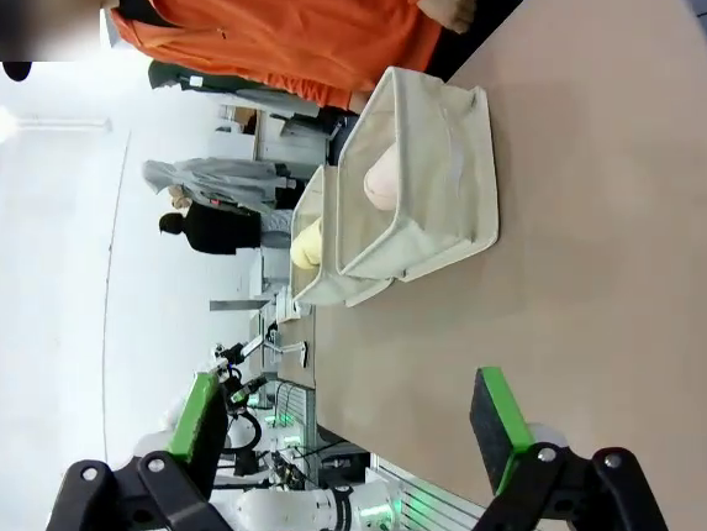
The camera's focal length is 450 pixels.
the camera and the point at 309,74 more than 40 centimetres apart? Yep
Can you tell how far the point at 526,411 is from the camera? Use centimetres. ~43.4 centimetres
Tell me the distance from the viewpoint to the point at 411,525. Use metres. ~0.928 metres
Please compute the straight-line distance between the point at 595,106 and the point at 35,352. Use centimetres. ~535.9 centimetres
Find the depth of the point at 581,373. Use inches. ~14.4 inches
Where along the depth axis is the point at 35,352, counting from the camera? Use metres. ~4.016 metres
